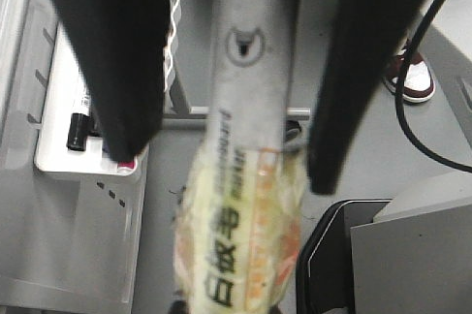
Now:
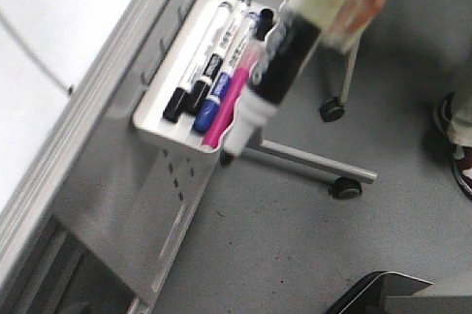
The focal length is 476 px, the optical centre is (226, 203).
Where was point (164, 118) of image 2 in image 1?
[69, 150]
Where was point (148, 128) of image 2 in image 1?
[56, 167]
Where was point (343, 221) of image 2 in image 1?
hidden
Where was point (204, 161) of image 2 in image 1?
[126, 181]
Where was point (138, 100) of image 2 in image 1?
[35, 139]
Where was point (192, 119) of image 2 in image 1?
[100, 141]
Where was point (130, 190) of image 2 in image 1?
[62, 228]
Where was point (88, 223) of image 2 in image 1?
[26, 286]
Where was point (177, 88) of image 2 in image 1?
[73, 114]
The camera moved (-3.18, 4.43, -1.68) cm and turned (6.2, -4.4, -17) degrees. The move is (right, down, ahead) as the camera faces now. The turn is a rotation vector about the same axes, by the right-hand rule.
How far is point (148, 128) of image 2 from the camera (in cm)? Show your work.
Same point in image 1: (56, 167)
Lens distortion: small
Corrected for the turn = (56, 167) rotated by (-6.2, 4.4, 17) degrees = (107, 177)
Parallax in y = 177 - 128 = 49 px
Pixels from centre = 177 - 203 = -26 px
Depth = (focal length · move down - pixels from centre · move ahead) / parallax = (476 · 4.43 - (-26) · (-1.68)) / 49 = (2108.68 - 43.68) / 49 = 2065 / 49 = 42.1 cm
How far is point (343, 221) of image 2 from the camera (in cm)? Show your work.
Same point in image 1: hidden, so can't triangulate
Estimated depth ≈ 111.2 cm
